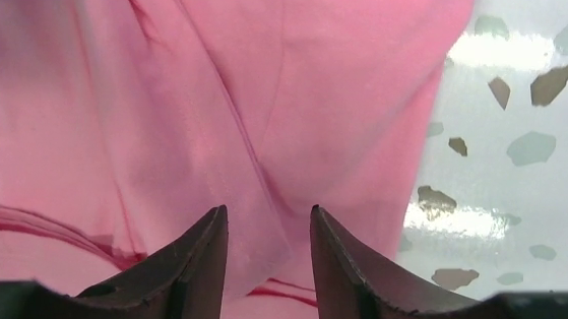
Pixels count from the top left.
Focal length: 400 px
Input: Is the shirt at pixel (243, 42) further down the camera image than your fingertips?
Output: no
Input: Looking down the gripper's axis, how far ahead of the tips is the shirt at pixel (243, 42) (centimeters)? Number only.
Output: 7.1
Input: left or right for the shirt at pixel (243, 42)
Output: left
